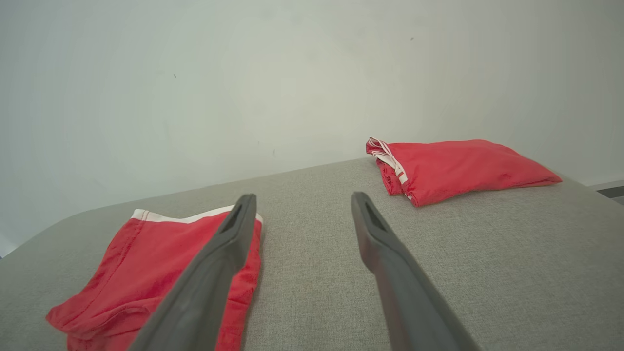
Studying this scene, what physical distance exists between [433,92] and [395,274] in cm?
65.7

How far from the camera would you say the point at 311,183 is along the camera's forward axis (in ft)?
1.41

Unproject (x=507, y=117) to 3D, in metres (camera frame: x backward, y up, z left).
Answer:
(-0.616, 0.200, -0.514)

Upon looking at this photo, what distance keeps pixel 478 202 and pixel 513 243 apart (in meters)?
0.07

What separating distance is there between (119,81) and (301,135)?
0.49 meters

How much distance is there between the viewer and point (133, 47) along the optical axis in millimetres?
567

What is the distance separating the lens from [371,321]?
0.20 m

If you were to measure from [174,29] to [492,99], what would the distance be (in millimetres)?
796

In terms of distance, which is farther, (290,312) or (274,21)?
(274,21)

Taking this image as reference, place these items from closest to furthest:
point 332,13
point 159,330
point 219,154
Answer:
point 159,330, point 332,13, point 219,154

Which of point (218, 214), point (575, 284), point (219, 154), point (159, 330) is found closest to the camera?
point (159, 330)

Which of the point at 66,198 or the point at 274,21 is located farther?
the point at 66,198

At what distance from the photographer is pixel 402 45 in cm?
55.4

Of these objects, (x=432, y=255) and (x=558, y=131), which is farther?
(x=558, y=131)

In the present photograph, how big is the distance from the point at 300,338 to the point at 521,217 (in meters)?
0.27

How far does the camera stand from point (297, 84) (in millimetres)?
597

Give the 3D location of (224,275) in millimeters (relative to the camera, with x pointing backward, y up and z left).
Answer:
(-74, -25, 27)

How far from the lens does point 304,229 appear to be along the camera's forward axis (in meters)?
0.31

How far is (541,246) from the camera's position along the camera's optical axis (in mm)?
224

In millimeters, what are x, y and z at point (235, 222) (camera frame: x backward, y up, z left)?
(-92, -11, 29)

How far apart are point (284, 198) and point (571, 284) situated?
337 mm

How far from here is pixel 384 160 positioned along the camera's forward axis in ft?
1.32

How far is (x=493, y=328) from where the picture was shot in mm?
175
